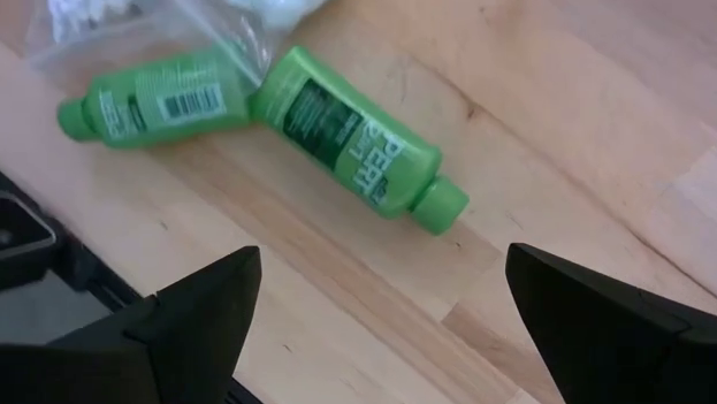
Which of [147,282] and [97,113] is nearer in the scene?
[97,113]

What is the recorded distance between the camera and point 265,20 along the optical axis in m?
0.156

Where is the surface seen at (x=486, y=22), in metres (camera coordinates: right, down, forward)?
(0.055, -0.078, 0.162)

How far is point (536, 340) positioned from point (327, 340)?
0.388ft

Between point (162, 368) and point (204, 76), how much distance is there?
0.437ft

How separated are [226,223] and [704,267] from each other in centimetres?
21.6

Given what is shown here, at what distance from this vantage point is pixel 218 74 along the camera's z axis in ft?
0.523

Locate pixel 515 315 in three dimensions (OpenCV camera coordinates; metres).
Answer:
(0.072, 0.052, 0.171)

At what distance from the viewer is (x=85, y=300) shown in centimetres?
21.3

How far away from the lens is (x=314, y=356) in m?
0.192

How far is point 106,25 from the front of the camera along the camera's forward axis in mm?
183

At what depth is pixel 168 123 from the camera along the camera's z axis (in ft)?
0.554

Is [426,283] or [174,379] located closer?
[174,379]

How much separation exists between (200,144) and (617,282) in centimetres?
18.4

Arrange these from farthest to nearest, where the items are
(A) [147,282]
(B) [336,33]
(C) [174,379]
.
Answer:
(A) [147,282], (B) [336,33], (C) [174,379]

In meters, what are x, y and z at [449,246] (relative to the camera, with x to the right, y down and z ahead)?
(0.042, 0.021, 0.174)

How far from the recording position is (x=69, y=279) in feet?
0.693

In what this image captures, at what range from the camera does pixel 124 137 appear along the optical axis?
176 mm

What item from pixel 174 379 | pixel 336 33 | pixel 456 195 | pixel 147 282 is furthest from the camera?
pixel 147 282

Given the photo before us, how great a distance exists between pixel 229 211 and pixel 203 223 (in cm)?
1.7

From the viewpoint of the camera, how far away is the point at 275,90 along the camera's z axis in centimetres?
15.5

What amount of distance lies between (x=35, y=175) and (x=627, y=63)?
0.308 metres
